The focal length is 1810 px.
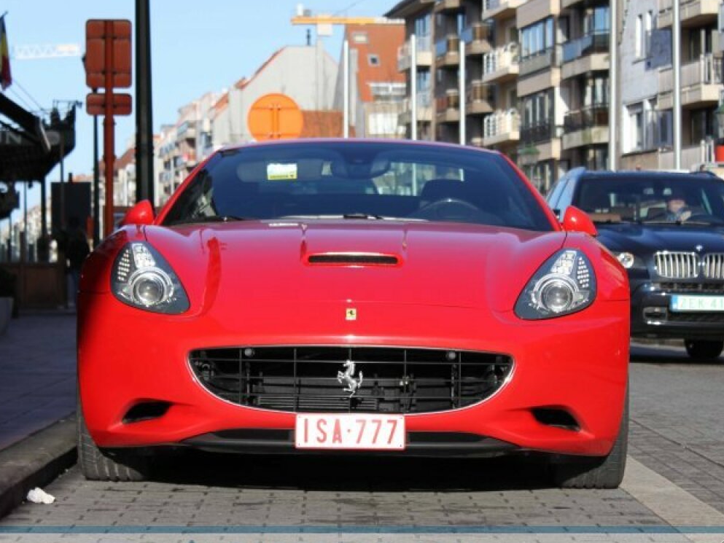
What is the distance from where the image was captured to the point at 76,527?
6.03 meters

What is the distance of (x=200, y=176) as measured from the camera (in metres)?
8.26

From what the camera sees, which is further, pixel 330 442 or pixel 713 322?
pixel 713 322

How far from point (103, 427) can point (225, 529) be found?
0.91 metres

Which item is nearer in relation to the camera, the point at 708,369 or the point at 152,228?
the point at 152,228

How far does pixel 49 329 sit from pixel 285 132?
201 inches

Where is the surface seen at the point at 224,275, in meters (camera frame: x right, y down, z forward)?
(-0.51, 0.02, 6.69)

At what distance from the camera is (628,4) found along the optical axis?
246 feet

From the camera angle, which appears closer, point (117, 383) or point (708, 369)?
point (117, 383)

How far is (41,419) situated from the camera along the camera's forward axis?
348 inches

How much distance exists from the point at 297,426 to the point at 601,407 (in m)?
1.16

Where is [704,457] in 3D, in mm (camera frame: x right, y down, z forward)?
(1566, 850, 8278)

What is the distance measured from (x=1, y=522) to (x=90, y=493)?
2.42 feet

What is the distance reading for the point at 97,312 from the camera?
265 inches

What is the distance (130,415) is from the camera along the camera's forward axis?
663 centimetres

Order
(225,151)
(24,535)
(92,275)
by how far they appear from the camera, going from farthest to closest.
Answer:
(225,151)
(92,275)
(24,535)

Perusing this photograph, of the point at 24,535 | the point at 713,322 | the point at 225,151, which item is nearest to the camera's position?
the point at 24,535

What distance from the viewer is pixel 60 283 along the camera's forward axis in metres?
39.3

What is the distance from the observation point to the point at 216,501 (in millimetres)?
6638

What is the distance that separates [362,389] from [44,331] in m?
17.8

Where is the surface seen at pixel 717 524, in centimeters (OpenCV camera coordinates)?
(120, 86, 613)

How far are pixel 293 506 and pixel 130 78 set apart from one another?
9.68 metres

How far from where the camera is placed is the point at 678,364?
647 inches
